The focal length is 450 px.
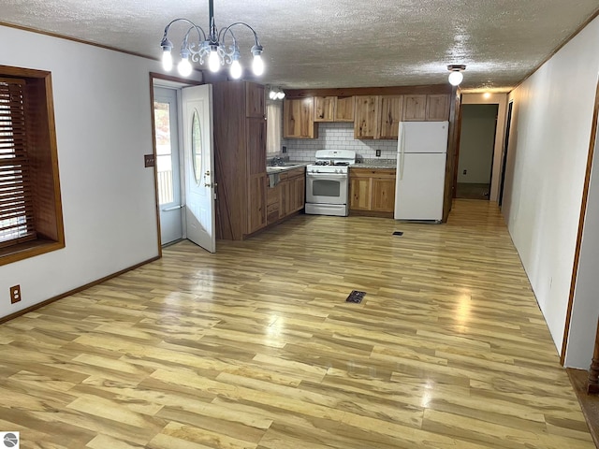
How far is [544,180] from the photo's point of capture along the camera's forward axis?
4.09 m

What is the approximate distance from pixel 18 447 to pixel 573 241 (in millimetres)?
3280

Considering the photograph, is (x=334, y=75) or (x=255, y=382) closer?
(x=255, y=382)

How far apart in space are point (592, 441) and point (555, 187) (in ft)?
6.75

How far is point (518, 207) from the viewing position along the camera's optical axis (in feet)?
18.5

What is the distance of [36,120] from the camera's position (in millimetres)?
3629

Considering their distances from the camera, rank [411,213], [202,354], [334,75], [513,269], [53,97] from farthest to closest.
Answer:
[411,213], [334,75], [513,269], [53,97], [202,354]

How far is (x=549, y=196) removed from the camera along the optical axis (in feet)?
12.4

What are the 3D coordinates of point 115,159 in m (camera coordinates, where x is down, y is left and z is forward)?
(-0.63, 1.77, 4.34)

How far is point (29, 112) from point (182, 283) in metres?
1.94

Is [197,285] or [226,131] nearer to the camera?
[197,285]

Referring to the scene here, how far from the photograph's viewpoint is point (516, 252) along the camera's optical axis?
18.1 feet

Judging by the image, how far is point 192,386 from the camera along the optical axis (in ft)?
8.48

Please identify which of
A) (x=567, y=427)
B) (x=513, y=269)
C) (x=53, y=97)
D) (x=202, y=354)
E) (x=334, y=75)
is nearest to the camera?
(x=567, y=427)

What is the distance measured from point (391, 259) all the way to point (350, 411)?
3.00 metres

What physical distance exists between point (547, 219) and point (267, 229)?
3894 millimetres

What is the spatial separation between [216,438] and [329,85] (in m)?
6.10

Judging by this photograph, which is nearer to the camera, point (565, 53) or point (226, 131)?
point (565, 53)

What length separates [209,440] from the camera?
84.1 inches

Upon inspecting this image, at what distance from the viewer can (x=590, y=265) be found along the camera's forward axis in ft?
8.73

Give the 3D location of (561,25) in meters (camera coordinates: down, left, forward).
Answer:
(-1.38, -1.81, 3.11)

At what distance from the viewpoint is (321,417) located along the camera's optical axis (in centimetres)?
232

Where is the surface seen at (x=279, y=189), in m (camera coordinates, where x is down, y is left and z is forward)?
(-0.54, 0.31, 6.86)
